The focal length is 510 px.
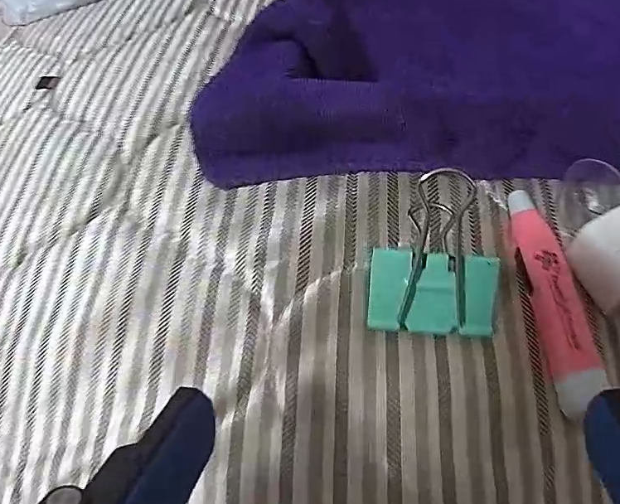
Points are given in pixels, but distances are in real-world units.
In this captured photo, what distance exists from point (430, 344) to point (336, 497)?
5.8cm

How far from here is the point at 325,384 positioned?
0.156 meters

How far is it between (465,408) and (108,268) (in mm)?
138

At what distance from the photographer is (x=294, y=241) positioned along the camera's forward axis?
0.186 metres

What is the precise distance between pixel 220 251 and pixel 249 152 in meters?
0.040

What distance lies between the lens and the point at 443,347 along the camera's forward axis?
15.9cm

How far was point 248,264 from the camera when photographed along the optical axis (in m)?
0.183

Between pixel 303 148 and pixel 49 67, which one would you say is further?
pixel 49 67

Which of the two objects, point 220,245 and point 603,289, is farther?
point 220,245

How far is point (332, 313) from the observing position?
0.556 ft

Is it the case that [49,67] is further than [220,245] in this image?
Yes

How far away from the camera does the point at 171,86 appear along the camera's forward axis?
0.805ft

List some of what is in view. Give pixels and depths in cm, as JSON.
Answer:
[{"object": "green binder clip", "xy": [431, 292], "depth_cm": 16.4}]

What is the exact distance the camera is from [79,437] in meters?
0.151

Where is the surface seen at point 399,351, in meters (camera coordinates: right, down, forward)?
(0.028, 0.032, 0.160)

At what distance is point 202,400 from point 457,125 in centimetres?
12.9

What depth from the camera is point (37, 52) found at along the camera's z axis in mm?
287

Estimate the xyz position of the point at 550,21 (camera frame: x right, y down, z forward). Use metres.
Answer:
(0.137, -0.138, 0.254)
